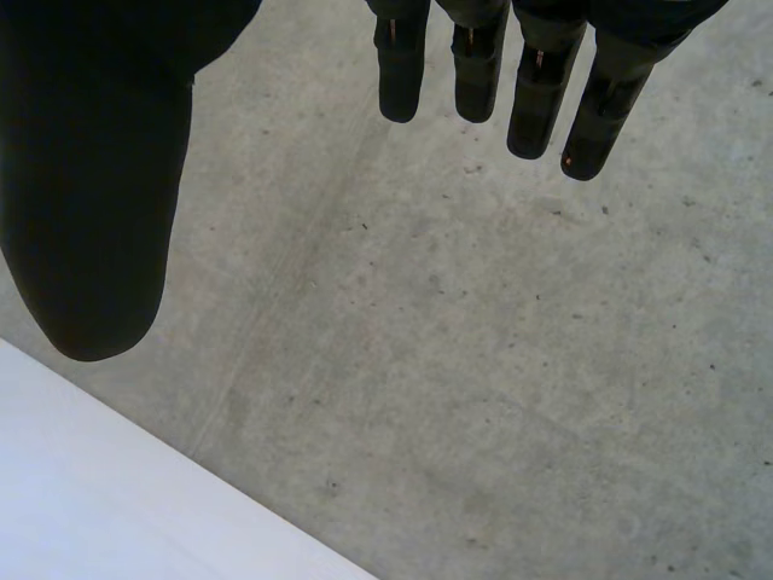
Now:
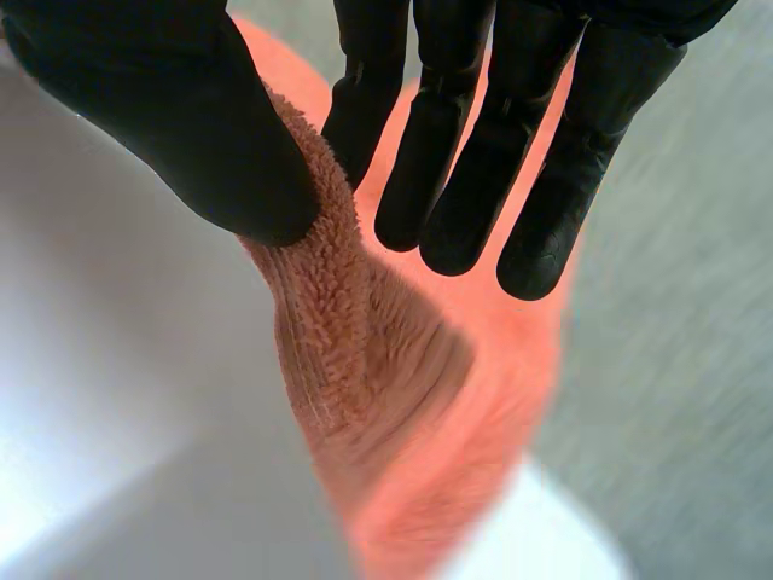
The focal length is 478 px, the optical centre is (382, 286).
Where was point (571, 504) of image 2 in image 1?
out of view
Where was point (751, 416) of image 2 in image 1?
[679, 534]
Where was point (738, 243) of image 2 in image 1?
[614, 378]
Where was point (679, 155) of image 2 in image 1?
[544, 314]
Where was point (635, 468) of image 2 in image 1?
out of view
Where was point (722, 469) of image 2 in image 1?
out of view
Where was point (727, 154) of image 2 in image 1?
[581, 306]
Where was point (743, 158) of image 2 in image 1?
[594, 308]
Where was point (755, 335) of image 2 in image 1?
[655, 456]
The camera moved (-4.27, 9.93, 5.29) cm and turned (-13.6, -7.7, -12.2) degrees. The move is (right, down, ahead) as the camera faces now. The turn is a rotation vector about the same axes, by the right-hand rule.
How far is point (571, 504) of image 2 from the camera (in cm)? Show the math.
Match in image 1: out of view, so can't triangulate
Estimated depth ≈ 63.7 cm
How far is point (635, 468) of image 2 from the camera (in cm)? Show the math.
Match in image 1: out of view, so can't triangulate
Estimated depth ≈ 60.9 cm
